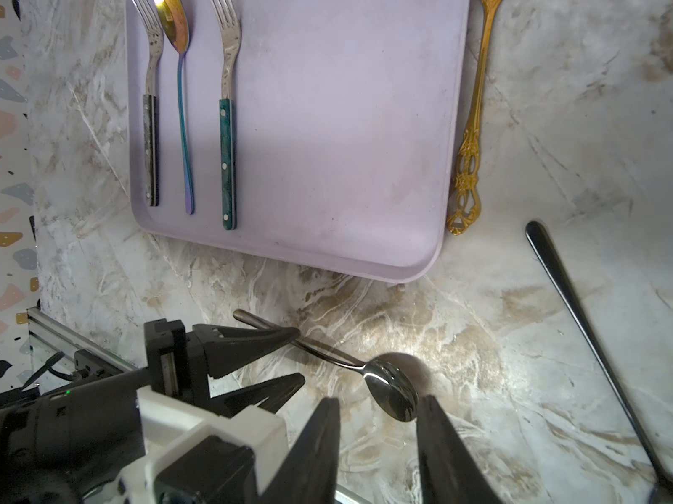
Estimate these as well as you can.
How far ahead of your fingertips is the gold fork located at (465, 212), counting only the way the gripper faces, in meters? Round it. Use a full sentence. To be level with the gold fork located at (465, 212), the gripper must still advance 0.12 m.
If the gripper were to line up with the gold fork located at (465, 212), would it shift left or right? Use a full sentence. Aligning the TCP with the gold fork located at (465, 212) requires a shift to the right.
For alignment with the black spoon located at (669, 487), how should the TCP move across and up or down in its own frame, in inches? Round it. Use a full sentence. The gripper should go 6 in to the right and 4 in down.
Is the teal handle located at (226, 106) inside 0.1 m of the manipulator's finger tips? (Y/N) N
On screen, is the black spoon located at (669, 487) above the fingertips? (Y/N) N.
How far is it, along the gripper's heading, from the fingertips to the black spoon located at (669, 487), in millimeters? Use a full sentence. Ignoring sideways offset, the black spoon located at (669, 487) is ahead of the fingertips along the gripper's axis by 24 mm.
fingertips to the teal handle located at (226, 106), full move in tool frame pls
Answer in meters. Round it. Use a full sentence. Move the gripper 0.15 m to the left, 0.08 m up and 0.23 m forward.
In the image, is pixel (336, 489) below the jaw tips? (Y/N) Y.
